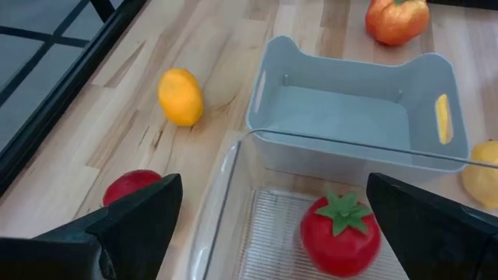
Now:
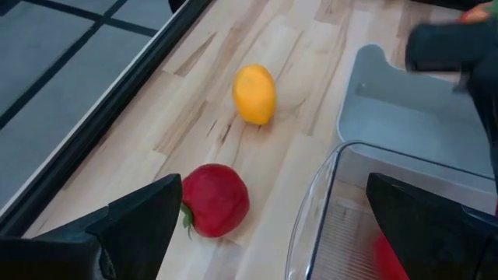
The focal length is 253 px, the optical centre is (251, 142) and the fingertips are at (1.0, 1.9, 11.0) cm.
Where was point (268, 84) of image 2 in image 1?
[191, 86]
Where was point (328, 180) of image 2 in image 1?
[229, 170]
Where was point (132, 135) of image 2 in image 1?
[62, 153]
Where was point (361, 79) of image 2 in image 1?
[282, 70]
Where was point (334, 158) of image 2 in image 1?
[235, 148]
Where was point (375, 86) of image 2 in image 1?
[298, 75]
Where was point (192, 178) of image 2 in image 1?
[113, 187]
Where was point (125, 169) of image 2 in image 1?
[56, 188]
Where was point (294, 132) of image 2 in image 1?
[225, 129]
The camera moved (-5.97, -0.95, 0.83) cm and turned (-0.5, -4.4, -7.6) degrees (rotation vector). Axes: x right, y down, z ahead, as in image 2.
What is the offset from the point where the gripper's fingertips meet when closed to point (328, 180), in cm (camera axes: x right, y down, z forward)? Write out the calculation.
Same point in image 1: (229, 170)
Lens distortion: small
Without the rotation = (229, 170) rotated by (0.5, 4.4, 7.6) degrees = (245, 166)
Parallax in x = 245 - 328 = -83 px
Pixels from centre = 245 - 251 = -6 px
Depth = (focal length * move right - pixels from centre * move ahead) / parallax = (253 * (-5.97) - (-6) * 0.83) / (-83) = (-1510.41 - (-4.98)) / (-83) = -1505.43 / (-83) = 18.1 cm
Right of the camera = (x - centre x) * depth / focal length = (328 - 251) * 18.1 / 253 = 5.5 cm
Down from the camera = (y - centre y) * depth / focal length = (180 - 142) * 18.1 / 253 = 2.7 cm
Offset = (right, down, depth) - fingertips = (5.5, 2.7, 18.1) - (1.0, 1.9, 11.0) = (4.5, 0.8, 7.1) cm
Between the fingers? no
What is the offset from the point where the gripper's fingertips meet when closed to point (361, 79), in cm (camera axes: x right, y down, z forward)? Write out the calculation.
Same point in image 1: (282, 70)
Lens distortion: small
Without the rotation = (282, 70) rotated by (0.5, 4.4, 7.6) degrees = (312, 73)
Parallax in x = 312 - 361 = -49 px
Pixels from centre = 312 - 251 = 61 px
Depth = (focal length * move right - pixels from centre * move ahead) / parallax = (253 * (-5.97) - 61 * 0.83) / (-49) = (-1510.41 - 50.63) / (-49) = -1561.04 / (-49) = 31.9 cm
Right of the camera = (x - centre x) * depth / focal length = (361 - 251) * 31.9 / 253 = 13.9 cm
Down from the camera = (y - centre y) * depth / focal length = (79 - 142) * 31.9 / 253 = -7.9 cm
Offset = (right, down, depth) - fingertips = (13.9, -7.9, 31.9) - (1.0, 1.9, 11.0) = (12.9, -9.8, 20.9) cm
Between the fingers? no
